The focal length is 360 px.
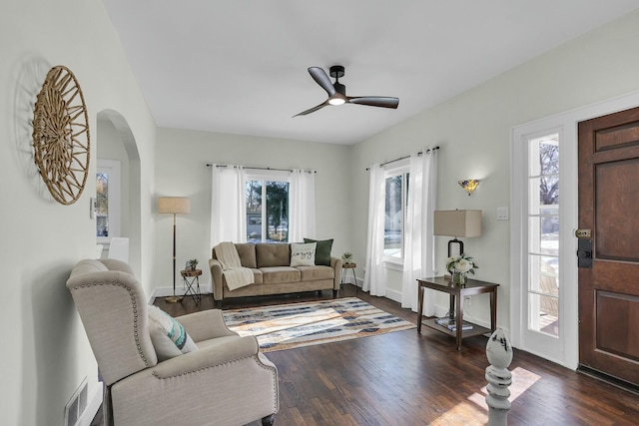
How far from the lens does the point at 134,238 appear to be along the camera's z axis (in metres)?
4.27

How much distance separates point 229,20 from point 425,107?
2.93m

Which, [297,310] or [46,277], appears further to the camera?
[297,310]

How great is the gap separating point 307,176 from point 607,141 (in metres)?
4.60

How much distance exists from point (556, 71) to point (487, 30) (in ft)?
2.73

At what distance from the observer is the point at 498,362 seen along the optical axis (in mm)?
901

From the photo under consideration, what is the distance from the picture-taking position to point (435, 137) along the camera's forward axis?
4715 mm

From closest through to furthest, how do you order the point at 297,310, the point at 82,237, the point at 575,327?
the point at 82,237
the point at 575,327
the point at 297,310

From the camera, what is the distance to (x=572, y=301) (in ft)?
9.95

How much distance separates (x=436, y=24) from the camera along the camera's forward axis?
9.18ft

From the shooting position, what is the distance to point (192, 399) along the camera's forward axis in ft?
5.85

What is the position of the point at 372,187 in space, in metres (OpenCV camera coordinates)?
(0.90, -0.44, 6.08)

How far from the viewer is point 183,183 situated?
235 inches

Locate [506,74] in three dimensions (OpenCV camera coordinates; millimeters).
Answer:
(1908, -1415, 3660)

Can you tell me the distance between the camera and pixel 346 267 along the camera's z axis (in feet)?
20.3

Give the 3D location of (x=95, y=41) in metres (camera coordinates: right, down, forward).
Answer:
(-1.48, -1.13, 2.37)

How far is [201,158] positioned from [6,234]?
195 inches

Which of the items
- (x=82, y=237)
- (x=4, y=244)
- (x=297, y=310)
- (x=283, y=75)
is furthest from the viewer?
(x=297, y=310)

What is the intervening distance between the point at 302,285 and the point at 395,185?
221 centimetres

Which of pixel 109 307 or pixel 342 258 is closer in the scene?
pixel 109 307

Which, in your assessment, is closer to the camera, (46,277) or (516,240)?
(46,277)

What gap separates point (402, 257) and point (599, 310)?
9.35 feet

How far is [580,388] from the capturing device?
8.74 feet
